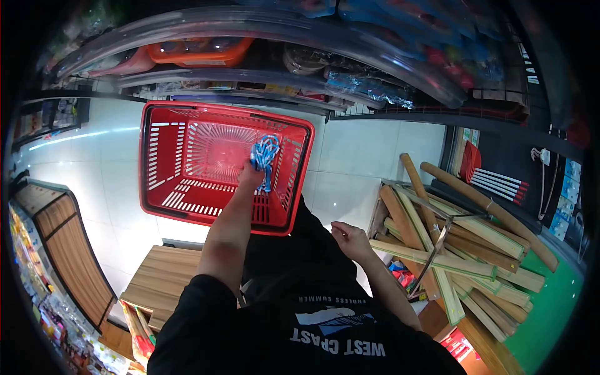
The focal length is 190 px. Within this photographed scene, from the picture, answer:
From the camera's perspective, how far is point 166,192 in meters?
0.500

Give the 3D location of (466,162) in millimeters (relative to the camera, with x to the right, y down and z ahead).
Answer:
(1378, -234, 1155)

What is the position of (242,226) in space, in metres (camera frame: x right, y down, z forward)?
(-0.130, 0.077, 0.397)

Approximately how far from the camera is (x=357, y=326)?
0.736 feet

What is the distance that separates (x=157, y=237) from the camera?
111.1cm

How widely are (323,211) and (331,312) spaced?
1171mm

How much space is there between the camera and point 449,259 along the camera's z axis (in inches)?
33.95

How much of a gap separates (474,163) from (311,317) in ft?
5.739

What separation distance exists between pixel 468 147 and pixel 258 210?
1.683m

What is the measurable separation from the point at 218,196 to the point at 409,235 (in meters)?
1.101

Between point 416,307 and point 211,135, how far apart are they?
227.4 cm

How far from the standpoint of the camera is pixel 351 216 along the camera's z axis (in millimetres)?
1456

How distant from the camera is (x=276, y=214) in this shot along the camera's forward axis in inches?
23.28

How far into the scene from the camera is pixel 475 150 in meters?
1.140

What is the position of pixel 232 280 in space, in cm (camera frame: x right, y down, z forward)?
(-11.1, 14.2, 26.7)

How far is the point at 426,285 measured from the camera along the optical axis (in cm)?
87.8

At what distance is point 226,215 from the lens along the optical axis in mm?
396

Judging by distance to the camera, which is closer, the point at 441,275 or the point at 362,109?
the point at 362,109

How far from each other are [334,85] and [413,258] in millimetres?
1070
